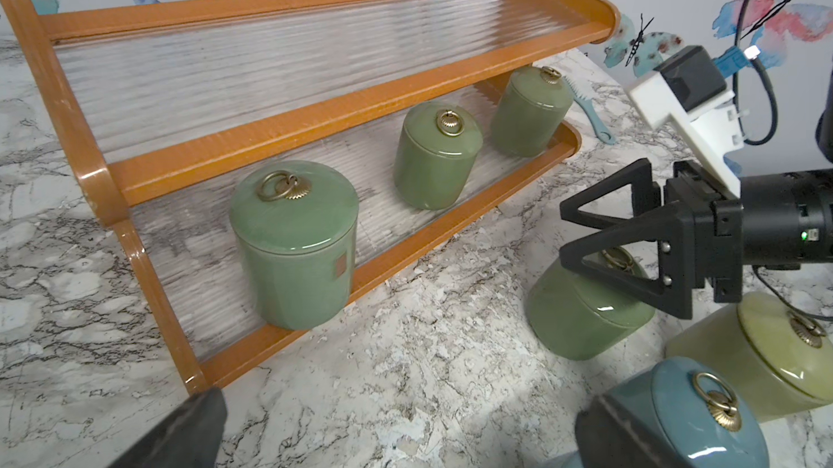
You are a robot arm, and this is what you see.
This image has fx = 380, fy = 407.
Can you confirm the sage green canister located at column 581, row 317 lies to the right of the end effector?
Yes.
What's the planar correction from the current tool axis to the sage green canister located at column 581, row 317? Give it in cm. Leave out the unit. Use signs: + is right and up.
(13.7, -11.7)
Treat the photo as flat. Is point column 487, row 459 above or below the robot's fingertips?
Below.
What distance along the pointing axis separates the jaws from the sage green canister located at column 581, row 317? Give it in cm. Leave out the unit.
15.1
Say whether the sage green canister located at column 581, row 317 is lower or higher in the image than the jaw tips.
Higher.
